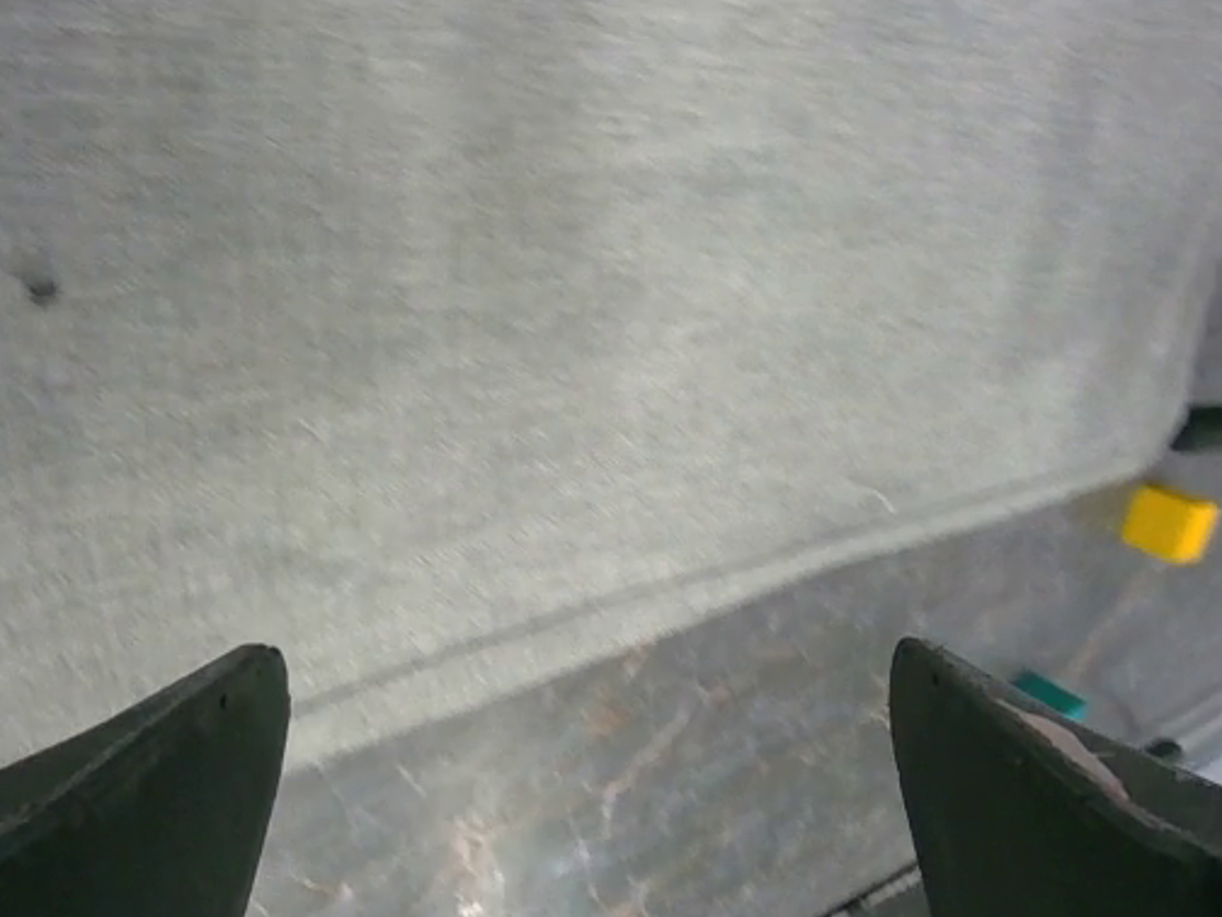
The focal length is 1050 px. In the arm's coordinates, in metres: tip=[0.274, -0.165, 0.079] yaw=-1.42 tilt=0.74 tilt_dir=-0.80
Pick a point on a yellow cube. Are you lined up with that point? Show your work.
Yellow cube: at (1167, 527)
Where the gripper would land if lowered straight down: (349, 484)
Error right in the picture ≈ 0.354 m
Error up in the picture ≈ -0.116 m
Picture right, in the arm's axes = (cos(yaw), sin(yaw)) = (cos(-1.42), sin(-1.42)) = (0.150, -0.989)
Picture up, in the arm's axes = (-sin(yaw), cos(yaw)) = (0.989, 0.150)
Move = error right × picture right + error up × picture up = 0.354 × (0.150, -0.989) + (-0.116) × (0.989, 0.150) = (-0.062, -0.368) m
New position = tip + move = (0.274, -0.165) + (-0.062, -0.368) = (0.212, -0.533) m
Length of the move = √((-0.062)² + (-0.368)²) = 0.373 m
Lined up (within 0.02 m)? 0.373 ≥ 0.02, so no
